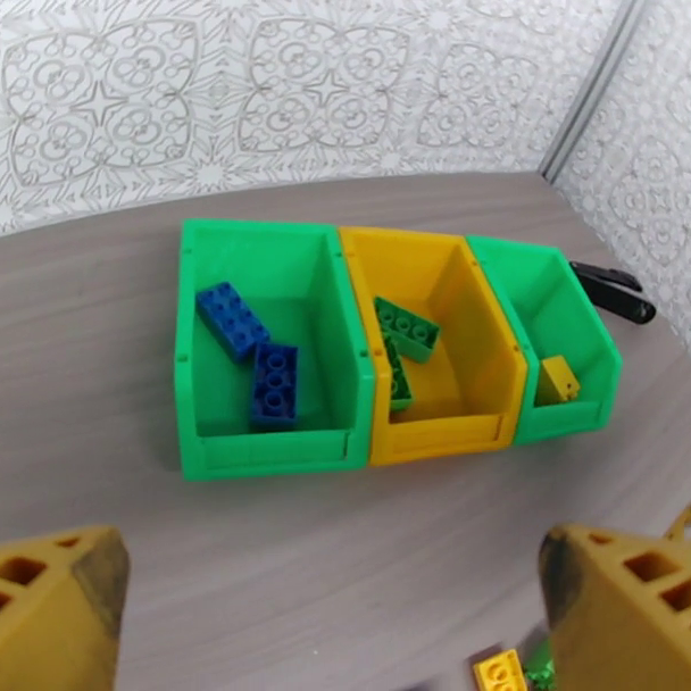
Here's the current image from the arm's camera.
<question>Is pulling the blue brick @ (224, 310) to the right in the photo a way to move it away from the smaller green brick @ (414, 334)?
A. no
B. yes</question>
<answer>A</answer>
<question>Suppose the smaller green brick @ (414, 334) and the blue brick @ (224, 310) swapped spots. In the image, which side of the blue brick @ (224, 310) would the smaller green brick @ (414, 334) then be on: right or left?
A. right
B. left</question>
<answer>B</answer>
